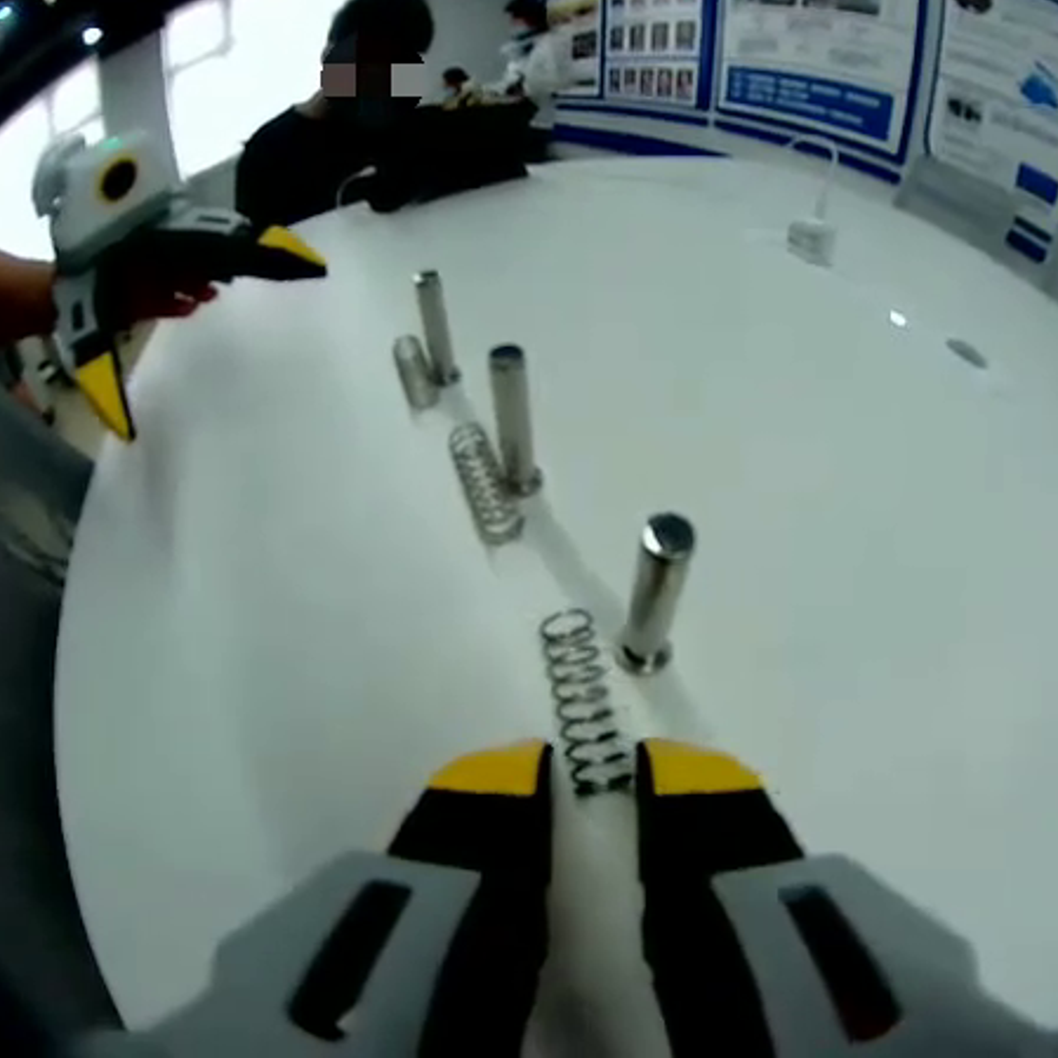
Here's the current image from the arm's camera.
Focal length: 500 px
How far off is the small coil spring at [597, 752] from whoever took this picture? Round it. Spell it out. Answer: twelve centimetres
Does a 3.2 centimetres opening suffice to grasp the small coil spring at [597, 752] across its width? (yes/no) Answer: yes
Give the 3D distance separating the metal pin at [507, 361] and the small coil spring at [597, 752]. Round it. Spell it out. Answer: twelve centimetres
